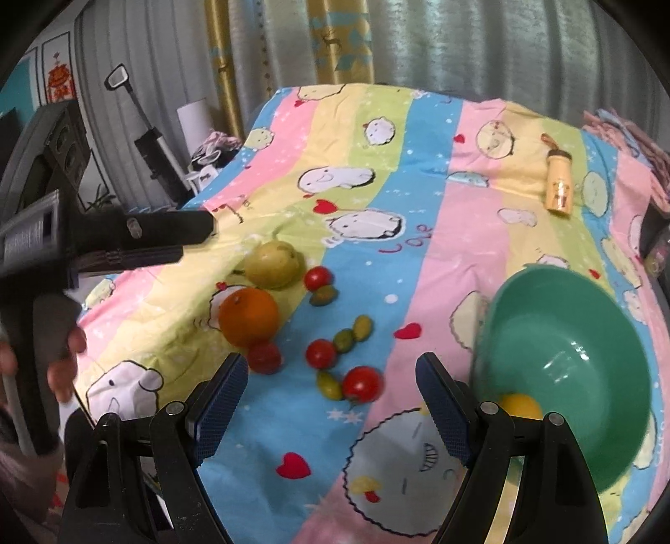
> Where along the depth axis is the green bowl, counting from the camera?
20.1 centimetres
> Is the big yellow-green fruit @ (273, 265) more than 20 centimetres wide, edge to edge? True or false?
False
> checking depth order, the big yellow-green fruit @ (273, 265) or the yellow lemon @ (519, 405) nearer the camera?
The yellow lemon
